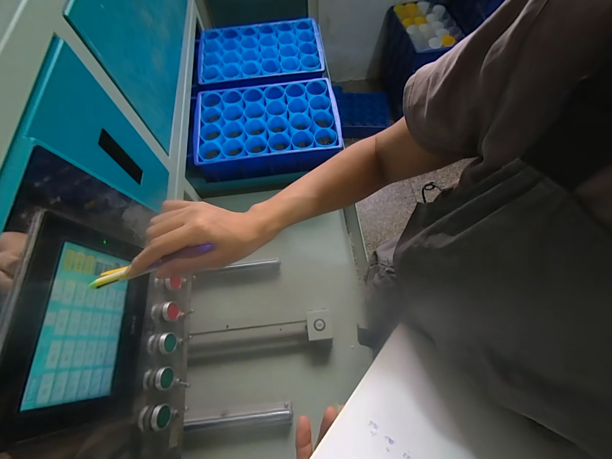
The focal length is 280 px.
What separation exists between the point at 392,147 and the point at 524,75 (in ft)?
0.536

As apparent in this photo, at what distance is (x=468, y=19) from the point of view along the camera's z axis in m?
1.281

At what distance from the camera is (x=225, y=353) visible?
2.308 ft

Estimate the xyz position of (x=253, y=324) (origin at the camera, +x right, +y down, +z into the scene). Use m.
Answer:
(-0.135, 0.246, 0.721)

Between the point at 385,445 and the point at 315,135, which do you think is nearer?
the point at 385,445

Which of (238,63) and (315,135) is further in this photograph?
(238,63)

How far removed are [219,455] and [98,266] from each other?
0.567m

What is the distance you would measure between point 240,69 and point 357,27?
41.05 inches

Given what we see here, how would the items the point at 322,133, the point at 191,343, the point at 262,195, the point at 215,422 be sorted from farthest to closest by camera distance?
the point at 262,195 → the point at 322,133 → the point at 191,343 → the point at 215,422

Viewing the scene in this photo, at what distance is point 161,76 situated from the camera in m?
0.631

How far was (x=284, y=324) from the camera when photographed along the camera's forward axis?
0.719 meters

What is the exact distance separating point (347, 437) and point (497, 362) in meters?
0.147

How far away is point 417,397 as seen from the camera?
0.294 meters

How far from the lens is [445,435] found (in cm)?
26.9

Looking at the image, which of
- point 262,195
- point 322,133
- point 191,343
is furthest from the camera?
point 262,195

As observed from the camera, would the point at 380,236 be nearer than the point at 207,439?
No

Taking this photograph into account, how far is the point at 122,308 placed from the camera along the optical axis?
1.121ft

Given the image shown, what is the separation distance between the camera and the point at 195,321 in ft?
2.325

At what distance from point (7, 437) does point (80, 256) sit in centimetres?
16.1

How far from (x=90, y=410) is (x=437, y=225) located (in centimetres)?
38.4

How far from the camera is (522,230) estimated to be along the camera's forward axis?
0.600 ft

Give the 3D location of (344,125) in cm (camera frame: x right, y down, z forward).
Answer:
(20.8, -55.5, 148.3)

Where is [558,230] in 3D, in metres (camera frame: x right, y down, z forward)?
(0.153, 0.000, 0.168)
